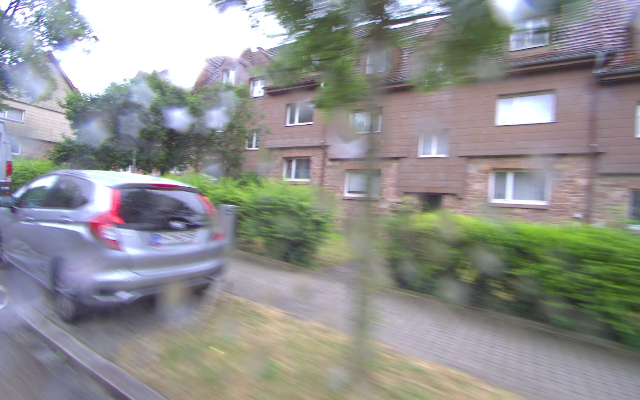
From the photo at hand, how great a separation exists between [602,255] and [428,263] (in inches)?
87.9

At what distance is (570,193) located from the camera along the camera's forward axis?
10.7 metres

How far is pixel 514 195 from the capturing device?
11.9 meters

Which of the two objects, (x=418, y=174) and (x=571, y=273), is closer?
(x=571, y=273)

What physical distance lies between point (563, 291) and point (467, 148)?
8483 mm

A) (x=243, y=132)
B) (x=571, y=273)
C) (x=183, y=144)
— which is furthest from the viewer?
(x=183, y=144)

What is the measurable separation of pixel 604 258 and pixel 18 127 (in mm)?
38851

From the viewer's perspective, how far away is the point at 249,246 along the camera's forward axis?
28.0ft

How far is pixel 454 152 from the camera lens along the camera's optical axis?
40.9 feet

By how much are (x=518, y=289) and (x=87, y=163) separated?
43.6 feet

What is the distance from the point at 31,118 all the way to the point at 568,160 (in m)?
38.7

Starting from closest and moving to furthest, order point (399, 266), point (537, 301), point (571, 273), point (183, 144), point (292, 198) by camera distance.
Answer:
point (571, 273) < point (537, 301) < point (399, 266) < point (292, 198) < point (183, 144)

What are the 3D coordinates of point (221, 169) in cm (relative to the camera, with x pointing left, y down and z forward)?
(399, -152, 1315)

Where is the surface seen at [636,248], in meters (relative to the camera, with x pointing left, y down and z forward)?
(-3.86, 0.47, 4.03)

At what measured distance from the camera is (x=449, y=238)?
5.20 meters

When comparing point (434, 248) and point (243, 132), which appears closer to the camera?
point (434, 248)

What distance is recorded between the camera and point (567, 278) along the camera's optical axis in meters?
4.37

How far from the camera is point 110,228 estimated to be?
125 inches

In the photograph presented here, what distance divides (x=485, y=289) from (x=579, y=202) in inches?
313

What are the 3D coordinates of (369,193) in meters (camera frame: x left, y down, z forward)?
(-0.37, -0.12, 2.54)

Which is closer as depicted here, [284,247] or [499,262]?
[499,262]

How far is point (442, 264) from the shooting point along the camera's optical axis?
210 inches

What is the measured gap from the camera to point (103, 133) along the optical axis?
39.0ft
